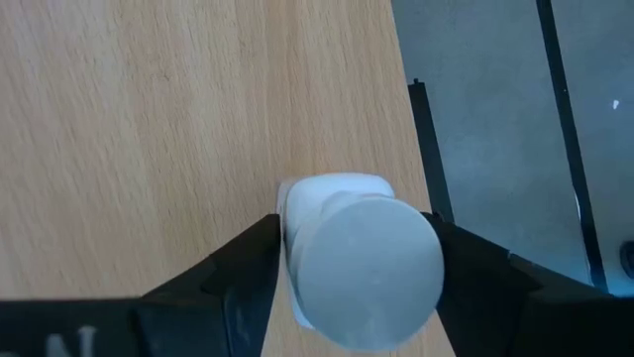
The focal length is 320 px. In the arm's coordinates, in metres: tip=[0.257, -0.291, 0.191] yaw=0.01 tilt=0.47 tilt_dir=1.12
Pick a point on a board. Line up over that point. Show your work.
Board: at (150, 119)
Going straight down, the gripper lands at: (348, 231)
Offset right in the image ~ -0.078 m
Offset up in the image ~ 0.046 m
Image right, in the arm's axes = (cos(yaw), sin(yaw)) = (cos(0.01), sin(0.01)) = (1.000, 0.010)
Image up, in the arm's axes = (-sin(yaw), cos(yaw)) = (-0.010, 1.000)
Move = offset right * image right + offset up * image up = -0.078 * (1.000, 0.010) + 0.046 * (-0.010, 1.000) = (-0.078, 0.045) m
Target = tip + move = (0.257, -0.291) + (-0.078, 0.045) = (0.179, -0.246) m
Length of the move = sqrt((-0.078)**2 + 0.045**2) = 0.090 m
Lined up before moving (within 0.02 m)? 0.090 >= 0.02, so no
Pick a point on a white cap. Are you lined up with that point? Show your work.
White cap: at (426, 268)
Going straight down, the gripper lands at: (348, 231)
Offset right in the image ~ 0.010 m
Offset up in the image ~ -0.006 m
Image right, in the arm's axes = (cos(yaw), sin(yaw)) = (cos(0.01), sin(0.01)) = (1.000, 0.010)
Image up, in the arm's axes = (-sin(yaw), cos(yaw)) = (-0.010, 1.000)
Move = offset right * image right + offset up * image up = 0.010 * (1.000, 0.010) + (-0.006) * (-0.010, 1.000) = (0.010, -0.006) m
Target = tip + move = (0.257, -0.291) + (0.010, -0.006) = (0.267, -0.297) m
Length of the move = sqrt(0.010**2 + (-0.006)**2) = 0.012 m
Lined up (within 0.02 m)? 0.012 < 0.02, so yes
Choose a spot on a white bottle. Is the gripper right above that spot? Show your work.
White bottle: at (347, 249)
Going straight down, the gripper lands at: (348, 231)
Offset right in the image ~ -0.010 m
Offset up in the image ~ -0.001 m
Image right, in the arm's axes = (cos(yaw), sin(yaw)) = (cos(0.01), sin(0.01)) = (1.000, 0.010)
Image up, in the arm's axes = (-sin(yaw), cos(yaw)) = (-0.010, 1.000)
Move = offset right * image right + offset up * image up = -0.010 * (1.000, 0.010) + (-0.001) * (-0.010, 1.000) = (-0.010, -0.001) m
Target = tip + move = (0.257, -0.291) + (-0.010, -0.001) = (0.247, -0.292) m
Length of the move = sqrt((-0.010)**2 + (-0.001)**2) = 0.010 m
Lined up (within 0.02 m)? 0.010 < 0.02, so yes
